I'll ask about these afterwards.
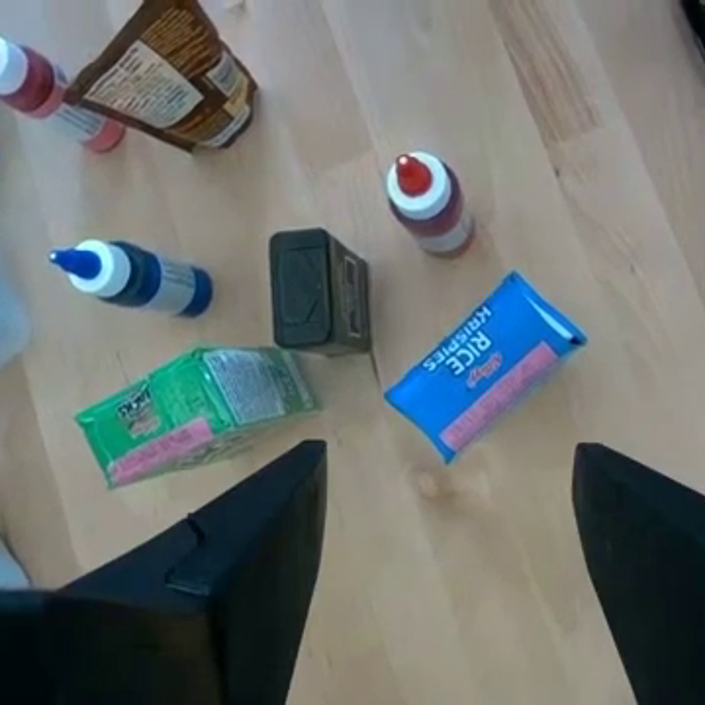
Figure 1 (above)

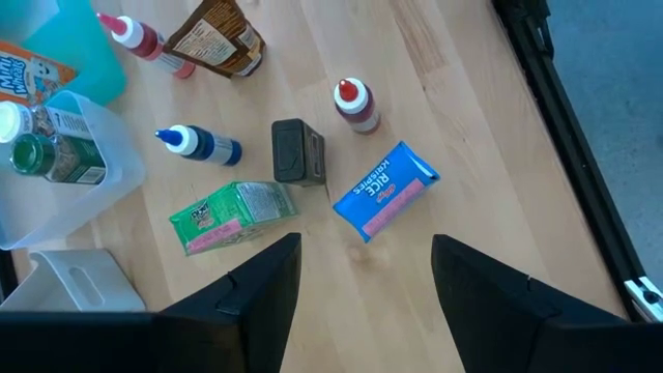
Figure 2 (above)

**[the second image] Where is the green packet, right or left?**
left

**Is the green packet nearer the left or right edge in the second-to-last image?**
left

